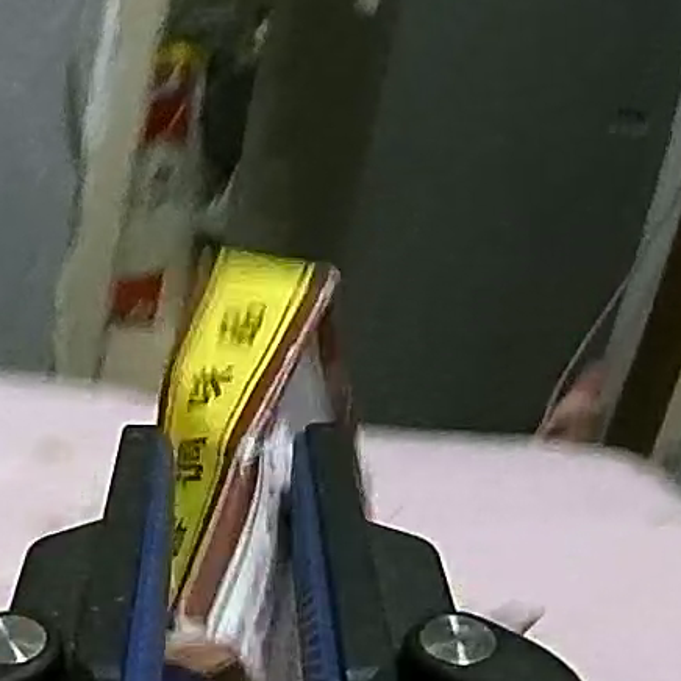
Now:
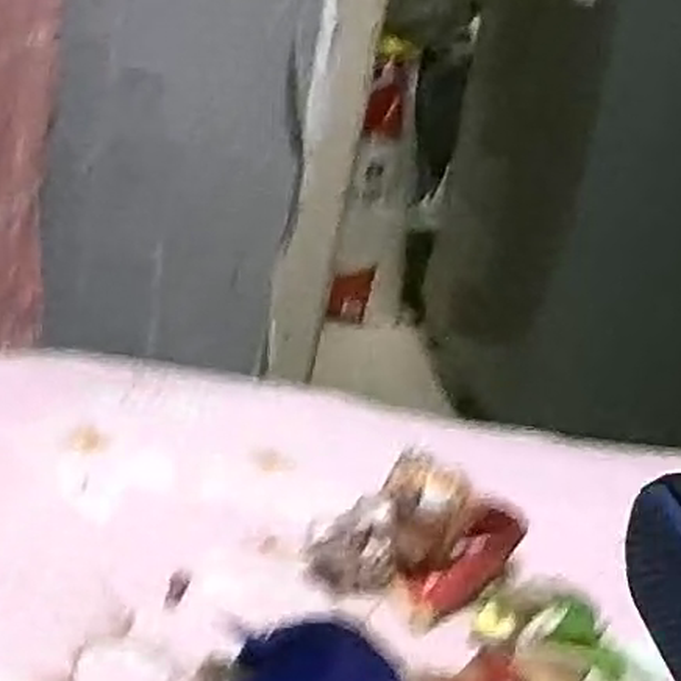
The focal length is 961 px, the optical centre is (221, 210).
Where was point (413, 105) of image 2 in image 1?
[199, 110]
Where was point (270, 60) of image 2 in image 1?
[53, 68]
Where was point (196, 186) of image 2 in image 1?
out of view
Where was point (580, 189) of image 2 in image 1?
[362, 190]
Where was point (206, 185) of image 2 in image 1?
out of view
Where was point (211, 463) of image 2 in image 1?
out of view
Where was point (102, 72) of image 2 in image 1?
out of view
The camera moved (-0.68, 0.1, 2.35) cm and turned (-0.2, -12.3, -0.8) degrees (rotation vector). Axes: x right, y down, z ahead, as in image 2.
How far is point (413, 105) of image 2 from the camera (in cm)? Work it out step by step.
In image 1: (199, 110)
Lens distortion: small
Without the rotation = (199, 110) rotated by (0.2, 12.3, 0.8) degrees = (409, 106)
Disparity in x = 409 - 413 = -4 px, too small to triangulate
Estimated depth: about 172.1 cm
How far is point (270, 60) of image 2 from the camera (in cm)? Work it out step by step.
In image 1: (53, 68)
Lens distortion: small
Without the rotation = (53, 68) rotated by (0.2, 12.3, 0.8) degrees = (263, 66)
Disparity in x = 263 - 270 = -7 px, too small to triangulate
Estimated depth: about 74.9 cm
